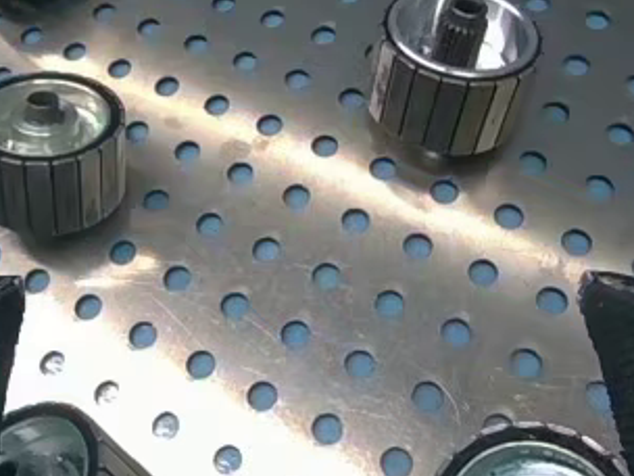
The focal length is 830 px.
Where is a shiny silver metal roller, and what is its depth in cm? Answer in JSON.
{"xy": [457, 51], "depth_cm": 19.2}
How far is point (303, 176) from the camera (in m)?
0.21
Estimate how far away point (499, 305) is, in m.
0.19
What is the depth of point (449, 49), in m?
0.19
